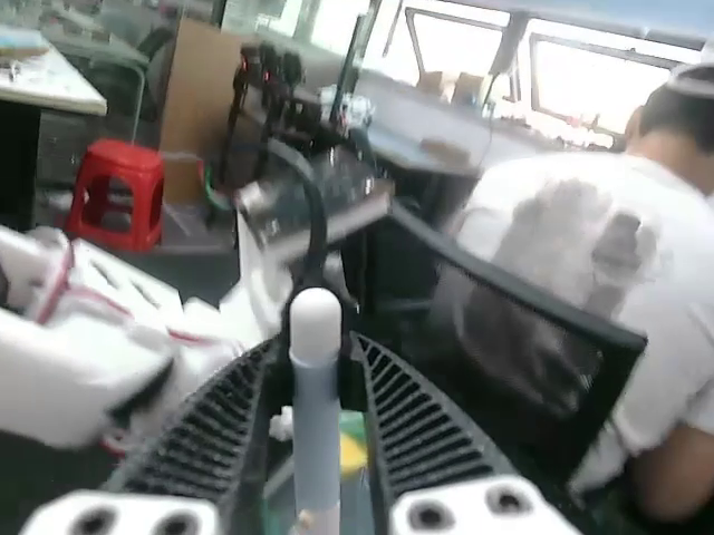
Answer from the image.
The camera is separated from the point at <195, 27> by 2.06 metres.
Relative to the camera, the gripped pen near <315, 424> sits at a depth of 0.13 metres.
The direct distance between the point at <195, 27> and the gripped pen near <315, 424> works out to 2.25 metres.
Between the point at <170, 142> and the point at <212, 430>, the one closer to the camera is the point at <212, 430>.
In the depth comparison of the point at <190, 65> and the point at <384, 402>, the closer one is the point at <384, 402>.
